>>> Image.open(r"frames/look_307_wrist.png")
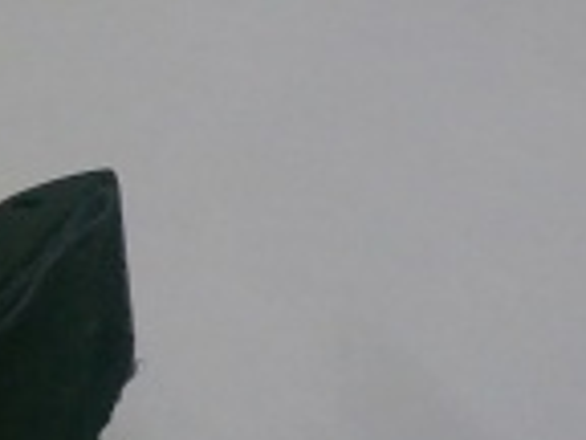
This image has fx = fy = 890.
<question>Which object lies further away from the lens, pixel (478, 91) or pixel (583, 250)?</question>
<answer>pixel (478, 91)</answer>
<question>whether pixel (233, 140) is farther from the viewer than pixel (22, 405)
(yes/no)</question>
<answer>Yes.</answer>
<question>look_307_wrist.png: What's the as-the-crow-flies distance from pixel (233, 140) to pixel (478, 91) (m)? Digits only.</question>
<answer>0.102</answer>
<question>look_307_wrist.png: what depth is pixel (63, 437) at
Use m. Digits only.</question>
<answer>0.086</answer>
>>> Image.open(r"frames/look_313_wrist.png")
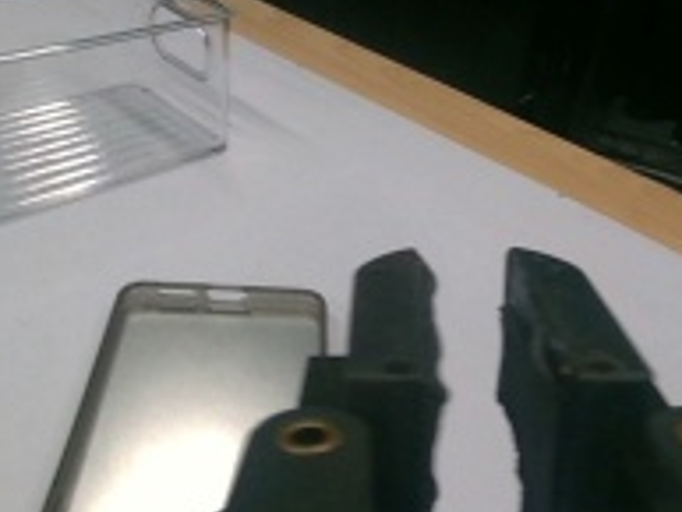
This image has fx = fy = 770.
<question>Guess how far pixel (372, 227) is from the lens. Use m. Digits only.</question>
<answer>0.360</answer>
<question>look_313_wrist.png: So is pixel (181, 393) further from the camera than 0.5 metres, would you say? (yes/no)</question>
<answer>No.</answer>
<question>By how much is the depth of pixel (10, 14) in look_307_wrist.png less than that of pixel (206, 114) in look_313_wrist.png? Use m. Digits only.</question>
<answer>0.138</answer>
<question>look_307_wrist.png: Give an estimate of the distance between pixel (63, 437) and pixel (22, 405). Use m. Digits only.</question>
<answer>0.010</answer>
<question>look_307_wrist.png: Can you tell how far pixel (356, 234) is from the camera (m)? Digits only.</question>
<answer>0.241</answer>
